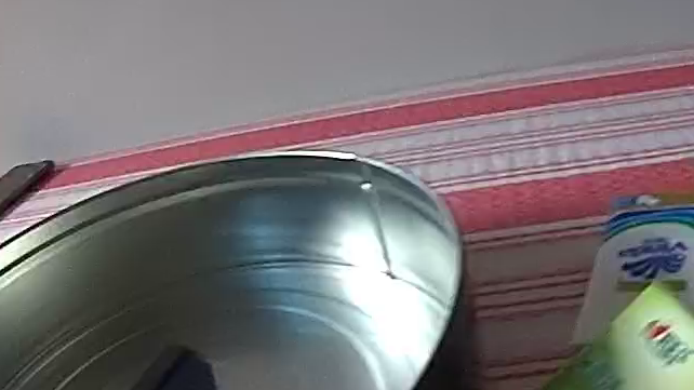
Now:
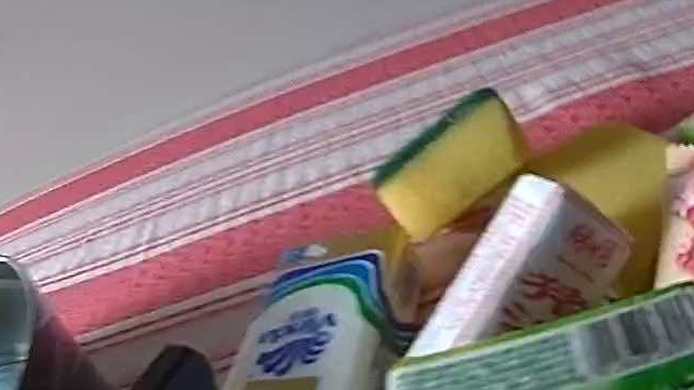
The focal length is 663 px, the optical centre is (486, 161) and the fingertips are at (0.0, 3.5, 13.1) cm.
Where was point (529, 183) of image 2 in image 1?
out of view
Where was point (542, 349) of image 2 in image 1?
out of view
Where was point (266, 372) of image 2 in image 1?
[634, 275]
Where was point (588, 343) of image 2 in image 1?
out of view
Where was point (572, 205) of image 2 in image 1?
out of view
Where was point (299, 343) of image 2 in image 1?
[659, 258]
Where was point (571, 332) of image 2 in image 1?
out of view
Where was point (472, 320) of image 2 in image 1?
out of view
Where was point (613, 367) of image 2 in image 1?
out of view
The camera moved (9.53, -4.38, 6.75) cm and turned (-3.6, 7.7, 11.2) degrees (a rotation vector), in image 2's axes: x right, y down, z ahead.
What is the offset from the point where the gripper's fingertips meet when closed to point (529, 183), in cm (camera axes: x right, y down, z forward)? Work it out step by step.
In image 1: out of view, so can't triangulate
Depth by eye ≈ 17.6 cm
Right of the camera = (x - centre x) * depth / focal length = (529 - 486) * 17.6 / 663 = 1.1 cm
Down from the camera = (y - centre y) * depth / focal length = (183 - 161) * 17.6 / 663 = 0.6 cm
From the fingertips = (right, down, depth) - fingertips = (1.1, 0.6, 17.6) - (0.0, 3.5, 13.1) = (1.1, -2.9, 4.5) cm
Between the fingers? no
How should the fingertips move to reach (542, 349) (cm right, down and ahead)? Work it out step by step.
In image 1: out of view, so can't triangulate
Depth by eye ≈ 13.4 cm
Right of the camera = (x - centre x) * depth / focal length = (542 - 486) * 13.4 / 663 = 1.1 cm
Down from the camera = (y - centre y) * depth / focal length = (349 - 161) * 13.4 / 663 = 3.8 cm
From the fingertips = (right, down, depth) - fingertips = (1.1, 3.8, 13.4) - (0.0, 3.5, 13.1) = (1.1, 0.3, 0.3) cm
Between the fingers? yes
